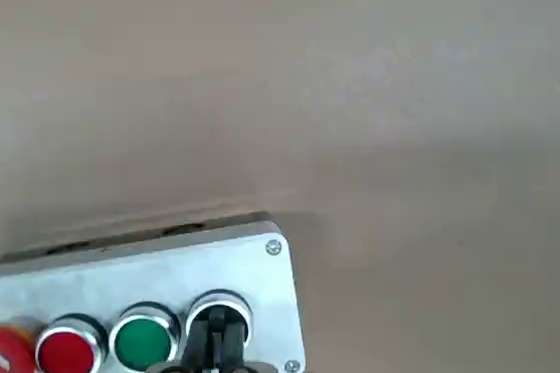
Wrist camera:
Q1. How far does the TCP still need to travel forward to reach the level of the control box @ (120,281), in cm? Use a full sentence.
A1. The forward offset of the control box @ (120,281) from the gripper's fingertips along the tool axis is 1.6 centimetres.

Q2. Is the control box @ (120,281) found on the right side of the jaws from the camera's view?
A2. No

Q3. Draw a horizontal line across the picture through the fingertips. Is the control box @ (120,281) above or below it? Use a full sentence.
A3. The control box @ (120,281) appears above the fingertips in the picture.

